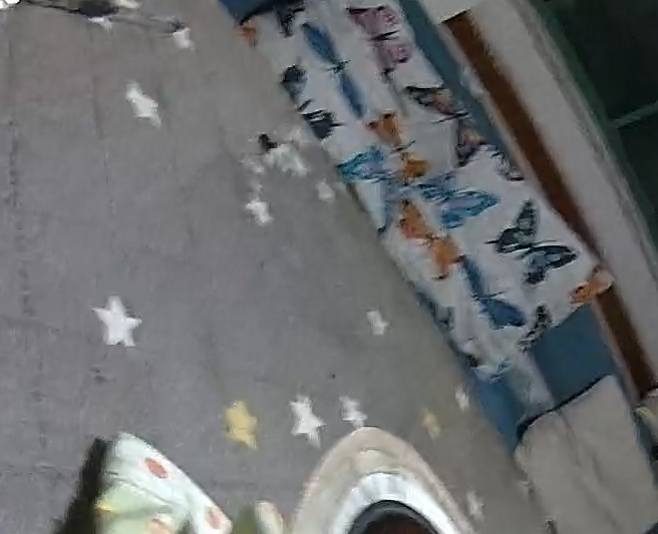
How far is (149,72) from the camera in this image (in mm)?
426

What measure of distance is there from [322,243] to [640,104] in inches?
101.66

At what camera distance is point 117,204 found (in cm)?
33.1

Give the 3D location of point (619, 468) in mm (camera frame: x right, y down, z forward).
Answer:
(950, 605, 2223)

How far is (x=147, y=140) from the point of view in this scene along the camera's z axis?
384 millimetres

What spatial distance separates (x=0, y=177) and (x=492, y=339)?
74.96 inches

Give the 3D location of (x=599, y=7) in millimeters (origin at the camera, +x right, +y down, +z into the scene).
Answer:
(1004, -1035, 2586)

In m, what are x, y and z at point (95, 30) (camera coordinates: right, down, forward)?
(-0.126, -0.141, 0.396)

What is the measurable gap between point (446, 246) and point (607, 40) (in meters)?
1.30

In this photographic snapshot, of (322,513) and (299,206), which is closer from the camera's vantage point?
(322,513)

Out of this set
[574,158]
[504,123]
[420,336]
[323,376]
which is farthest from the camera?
[574,158]

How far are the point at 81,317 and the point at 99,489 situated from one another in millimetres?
70

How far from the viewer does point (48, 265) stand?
0.27 m

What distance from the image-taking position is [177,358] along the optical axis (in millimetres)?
312

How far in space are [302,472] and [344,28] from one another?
5.439 ft

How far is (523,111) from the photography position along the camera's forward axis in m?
2.34

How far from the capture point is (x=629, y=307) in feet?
9.01

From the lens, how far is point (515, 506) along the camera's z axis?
2.154 feet

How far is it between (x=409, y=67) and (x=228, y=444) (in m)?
1.72

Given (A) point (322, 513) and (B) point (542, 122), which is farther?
(B) point (542, 122)

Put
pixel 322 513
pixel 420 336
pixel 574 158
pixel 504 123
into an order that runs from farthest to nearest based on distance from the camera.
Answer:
pixel 574 158 > pixel 504 123 > pixel 420 336 > pixel 322 513

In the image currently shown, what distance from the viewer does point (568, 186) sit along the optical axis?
2585 millimetres

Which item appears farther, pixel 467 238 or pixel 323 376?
pixel 467 238
